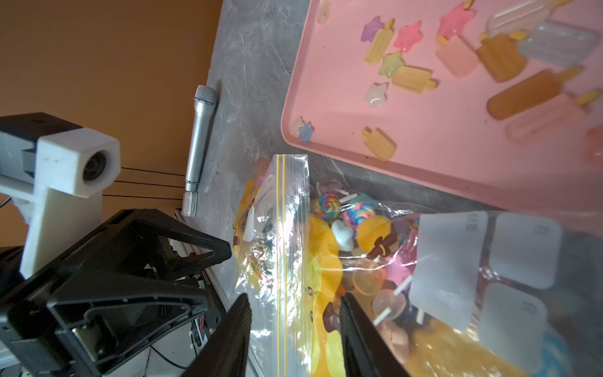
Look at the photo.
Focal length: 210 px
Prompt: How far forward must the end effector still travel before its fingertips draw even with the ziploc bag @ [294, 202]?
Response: around 8.2 cm

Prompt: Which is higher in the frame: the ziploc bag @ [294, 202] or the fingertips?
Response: the ziploc bag @ [294, 202]

